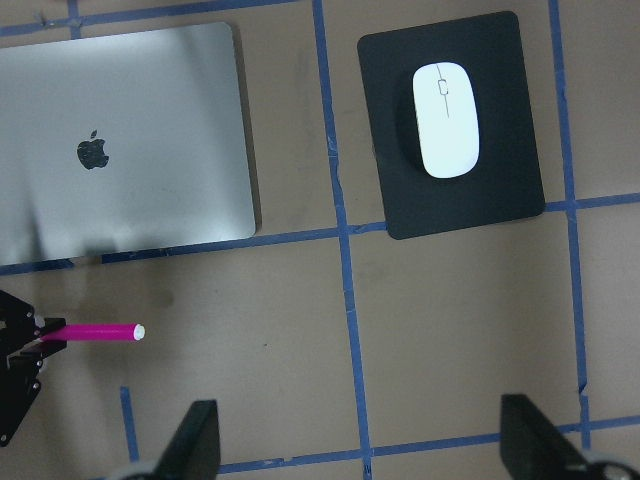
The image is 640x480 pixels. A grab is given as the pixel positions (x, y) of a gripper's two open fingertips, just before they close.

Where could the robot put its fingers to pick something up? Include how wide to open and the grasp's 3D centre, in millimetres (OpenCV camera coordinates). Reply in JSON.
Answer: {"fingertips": [[403, 128], [481, 115]], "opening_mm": 79, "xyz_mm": [121, -119, 468]}

